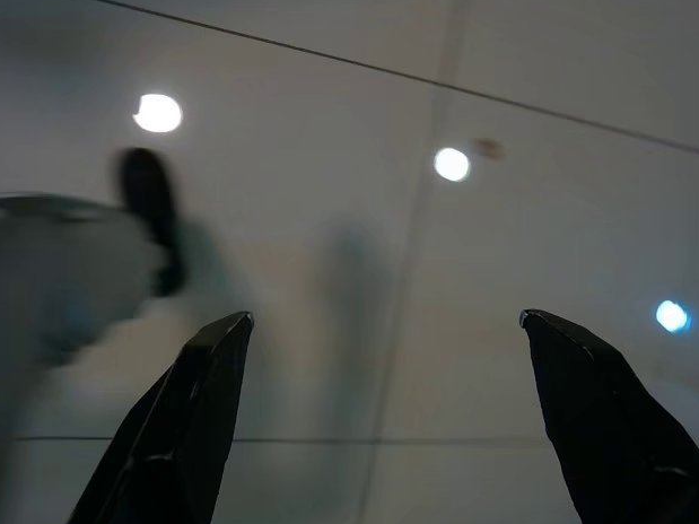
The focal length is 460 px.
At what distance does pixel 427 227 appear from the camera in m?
0.650

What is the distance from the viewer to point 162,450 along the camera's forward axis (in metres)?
0.067

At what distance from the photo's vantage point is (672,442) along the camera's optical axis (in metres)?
0.069

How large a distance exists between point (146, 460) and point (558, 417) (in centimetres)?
7.7

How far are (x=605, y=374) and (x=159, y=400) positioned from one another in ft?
0.251

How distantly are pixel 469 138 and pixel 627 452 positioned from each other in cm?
62.6

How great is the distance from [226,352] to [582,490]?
71 mm

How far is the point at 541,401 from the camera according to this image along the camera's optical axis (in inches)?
4.06

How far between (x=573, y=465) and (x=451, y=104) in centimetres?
61.1

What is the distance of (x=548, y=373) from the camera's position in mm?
99

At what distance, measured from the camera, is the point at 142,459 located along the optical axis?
6.6 centimetres

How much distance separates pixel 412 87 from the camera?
61.3 cm

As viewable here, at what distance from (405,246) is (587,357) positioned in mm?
564

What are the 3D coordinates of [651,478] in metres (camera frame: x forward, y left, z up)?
(0.066, -0.043, -0.031)

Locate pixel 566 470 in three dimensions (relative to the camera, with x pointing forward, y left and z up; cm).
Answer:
(8.9, -4.2, -4.1)

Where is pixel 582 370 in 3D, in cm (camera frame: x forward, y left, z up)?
(8.6, -4.4, -2.1)

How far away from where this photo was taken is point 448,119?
63.4 centimetres

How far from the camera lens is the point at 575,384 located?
3.45 inches
